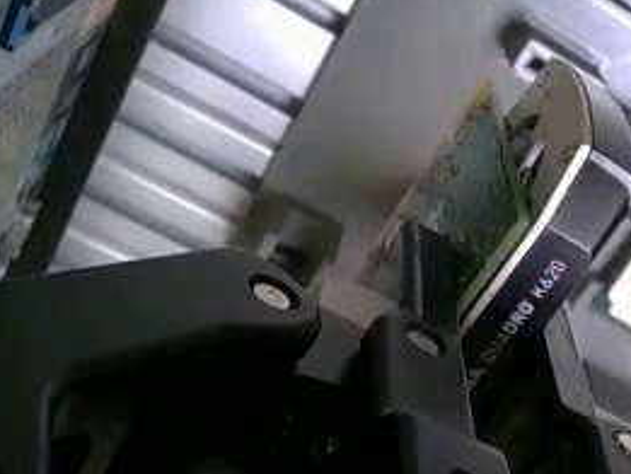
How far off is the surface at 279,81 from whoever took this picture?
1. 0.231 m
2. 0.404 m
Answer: 2
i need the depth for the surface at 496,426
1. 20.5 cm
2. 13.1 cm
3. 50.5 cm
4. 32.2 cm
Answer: 2
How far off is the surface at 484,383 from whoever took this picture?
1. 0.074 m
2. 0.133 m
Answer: 2
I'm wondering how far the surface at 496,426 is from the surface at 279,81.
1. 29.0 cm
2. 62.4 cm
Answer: 1
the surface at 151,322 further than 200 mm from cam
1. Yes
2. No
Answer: 2
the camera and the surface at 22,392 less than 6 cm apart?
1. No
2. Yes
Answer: 1
